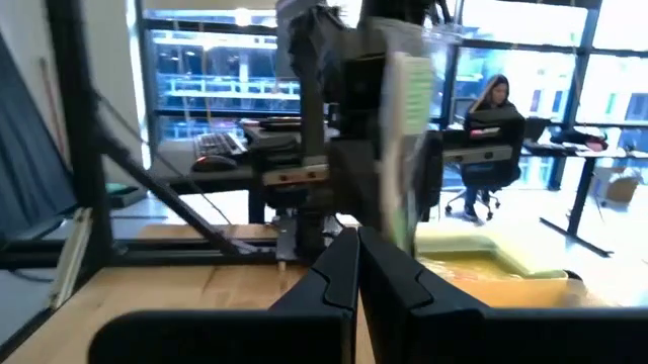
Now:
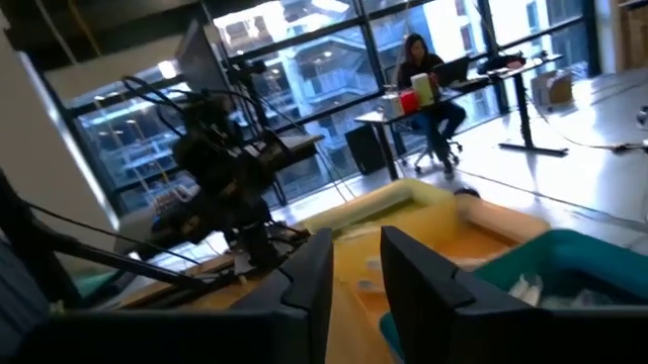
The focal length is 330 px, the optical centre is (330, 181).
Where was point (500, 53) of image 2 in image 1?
[576, 128]
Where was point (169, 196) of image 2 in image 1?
[215, 139]
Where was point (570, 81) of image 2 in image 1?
[636, 184]
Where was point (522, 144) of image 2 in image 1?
[565, 228]
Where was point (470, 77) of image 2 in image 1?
[541, 141]
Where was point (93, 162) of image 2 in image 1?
[147, 77]
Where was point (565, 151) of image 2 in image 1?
[609, 253]
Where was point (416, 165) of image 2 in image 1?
[448, 204]
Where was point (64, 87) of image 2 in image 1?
out of view
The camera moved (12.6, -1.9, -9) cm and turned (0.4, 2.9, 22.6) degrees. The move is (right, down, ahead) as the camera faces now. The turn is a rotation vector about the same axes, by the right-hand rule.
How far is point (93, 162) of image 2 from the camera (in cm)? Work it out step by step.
Match in image 1: (147, 77)
Lens distortion: small
Without the rotation = (147, 77) rotated by (-0.4, -2.9, -22.6) degrees = (98, 160)
Disparity in x = 98 − 93 = 5 px, too small to triangulate
Depth ≈ 313.5 cm
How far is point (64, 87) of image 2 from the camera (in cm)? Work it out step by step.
Match in image 1: out of view, so can't triangulate
Depth ≈ 292.3 cm
